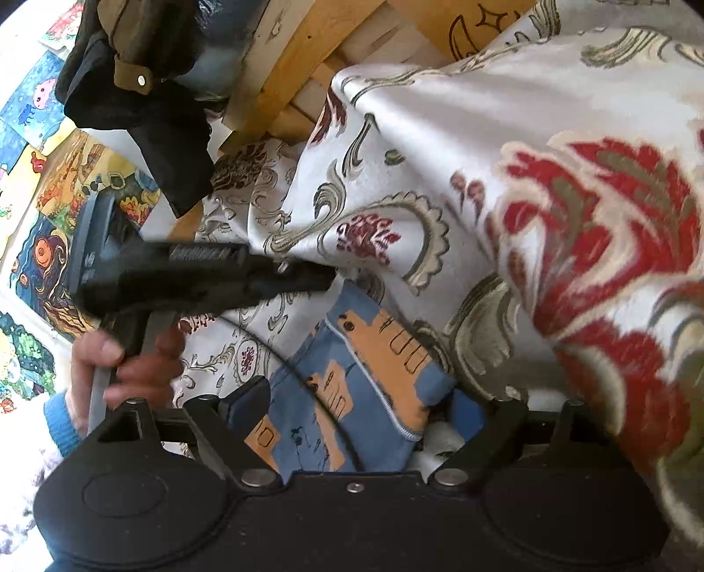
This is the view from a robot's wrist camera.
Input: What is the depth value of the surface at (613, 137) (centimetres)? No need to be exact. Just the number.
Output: 6
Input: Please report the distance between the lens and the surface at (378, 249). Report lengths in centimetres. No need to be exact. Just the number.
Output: 15
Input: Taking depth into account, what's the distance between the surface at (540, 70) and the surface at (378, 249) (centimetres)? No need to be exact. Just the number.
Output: 11
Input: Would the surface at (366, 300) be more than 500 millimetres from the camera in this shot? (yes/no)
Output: no
